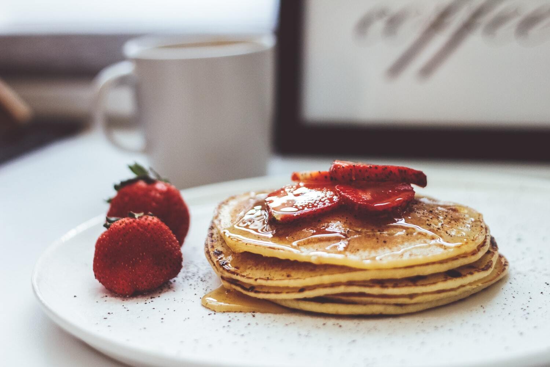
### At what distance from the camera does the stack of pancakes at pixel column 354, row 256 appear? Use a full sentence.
Along the camera's viewing axis, the stack of pancakes at pixel column 354, row 256 is 10.9 in out.

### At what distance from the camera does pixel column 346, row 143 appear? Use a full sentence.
Along the camera's viewing axis, pixel column 346, row 143 is 19.2 in out.

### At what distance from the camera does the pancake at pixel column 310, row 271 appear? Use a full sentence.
Along the camera's viewing axis, the pancake at pixel column 310, row 271 is 11.1 in out.

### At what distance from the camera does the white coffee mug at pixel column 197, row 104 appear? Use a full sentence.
Along the camera's viewing axis, the white coffee mug at pixel column 197, row 104 is 16.3 in out.

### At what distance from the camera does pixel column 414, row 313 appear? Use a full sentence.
Along the camera's viewing axis, pixel column 414, row 313 is 10.9 in out.

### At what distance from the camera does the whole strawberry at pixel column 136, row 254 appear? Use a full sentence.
Along the camera's viewing axis, the whole strawberry at pixel column 136, row 254 is 11.6 in out.

